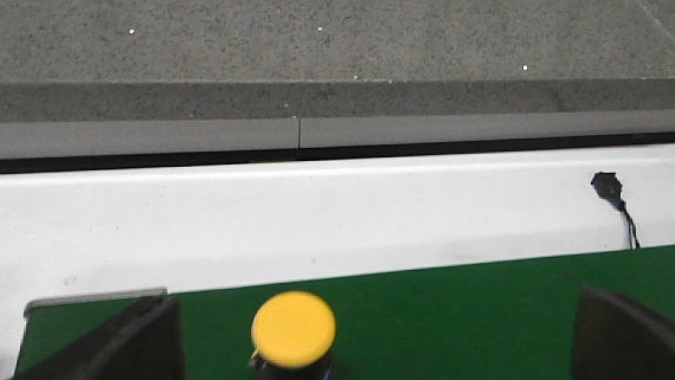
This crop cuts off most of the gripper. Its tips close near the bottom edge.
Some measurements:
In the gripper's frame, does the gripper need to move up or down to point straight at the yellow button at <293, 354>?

down

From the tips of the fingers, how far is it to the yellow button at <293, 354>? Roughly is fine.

155 mm

